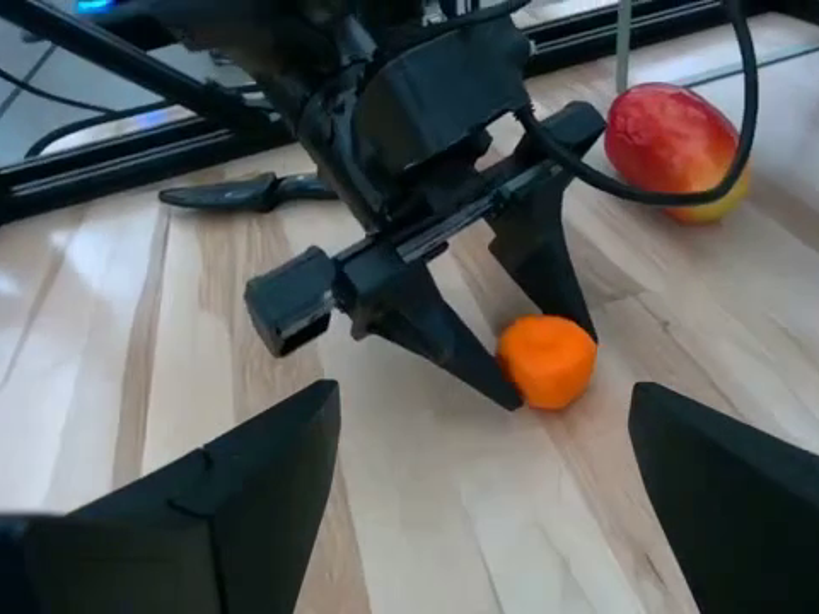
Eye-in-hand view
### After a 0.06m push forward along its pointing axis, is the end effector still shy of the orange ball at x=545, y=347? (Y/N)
Y

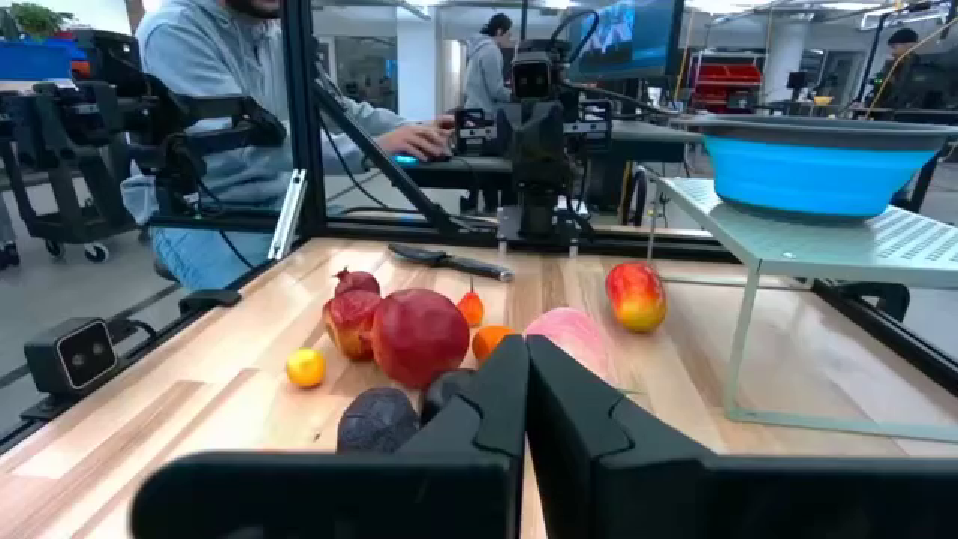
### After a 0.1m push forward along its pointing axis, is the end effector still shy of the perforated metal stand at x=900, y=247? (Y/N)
Y

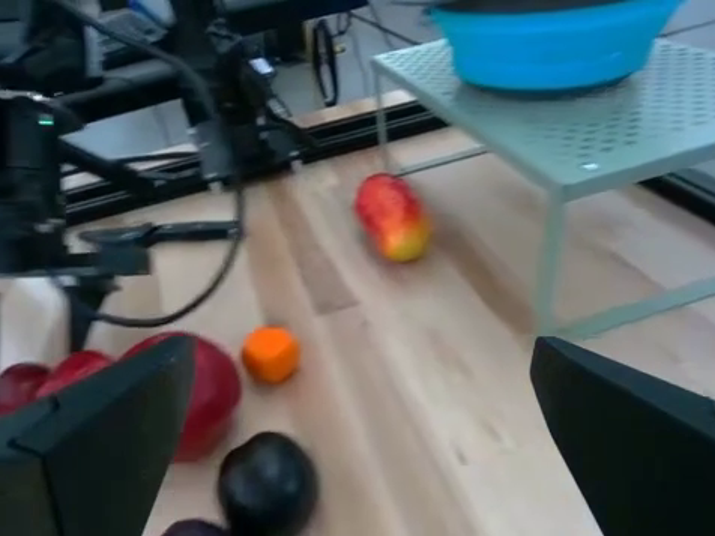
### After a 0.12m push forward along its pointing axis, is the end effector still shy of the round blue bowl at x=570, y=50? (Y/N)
Y

